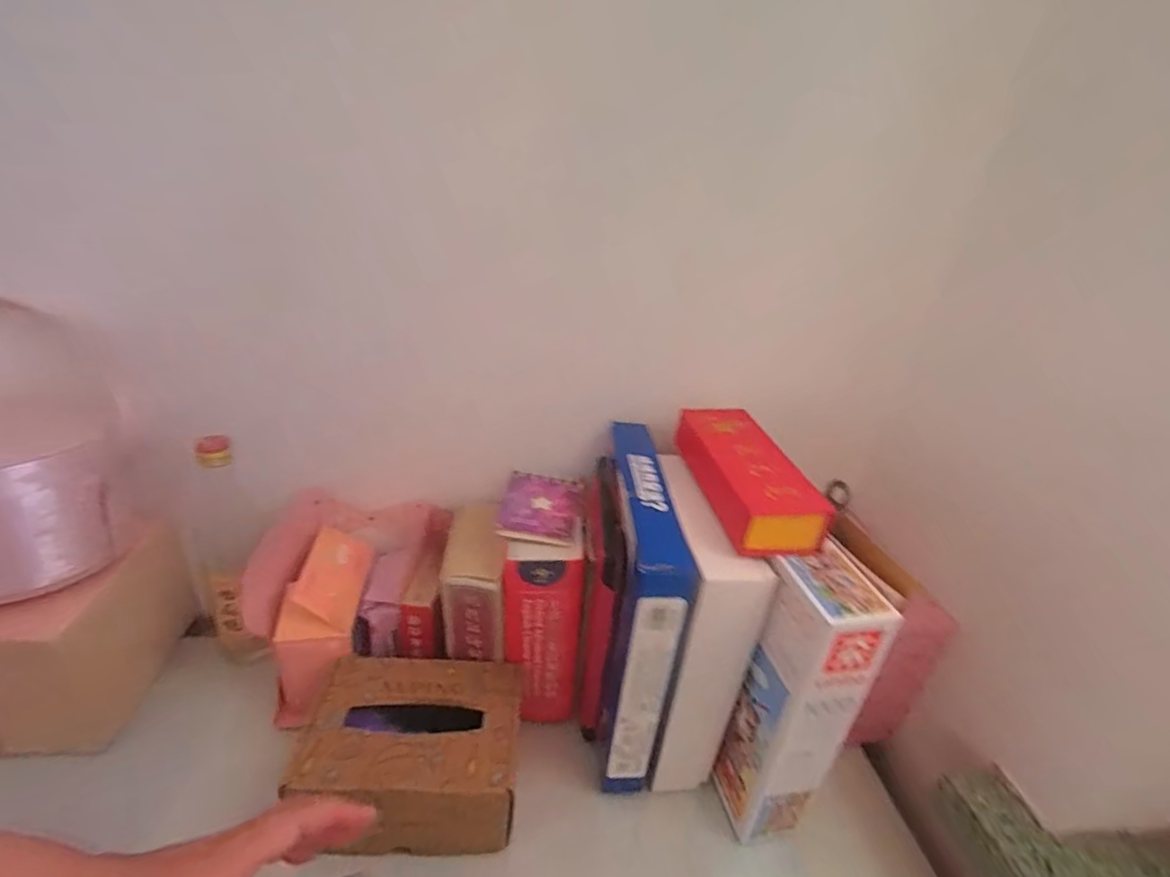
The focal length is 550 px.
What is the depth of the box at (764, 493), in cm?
50.7
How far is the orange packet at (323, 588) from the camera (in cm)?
56.8
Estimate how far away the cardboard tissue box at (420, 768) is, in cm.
50.9
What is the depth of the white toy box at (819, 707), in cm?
47.6
